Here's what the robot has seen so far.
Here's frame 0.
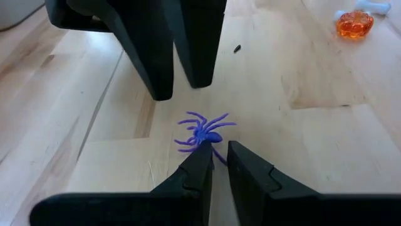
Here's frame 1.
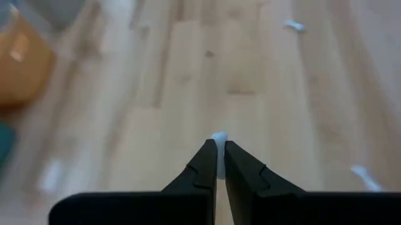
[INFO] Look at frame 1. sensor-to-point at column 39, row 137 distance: 11.3 in.
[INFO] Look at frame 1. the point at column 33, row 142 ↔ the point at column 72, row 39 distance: 7.8 in.
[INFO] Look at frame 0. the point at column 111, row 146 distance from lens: 5.0 in.
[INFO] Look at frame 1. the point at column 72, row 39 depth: 14.6 in.
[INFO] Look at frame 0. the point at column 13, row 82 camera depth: 7.4 in.
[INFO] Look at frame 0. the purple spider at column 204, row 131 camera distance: 4.7 in.
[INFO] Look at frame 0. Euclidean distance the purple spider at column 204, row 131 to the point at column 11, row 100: 6.8 in.
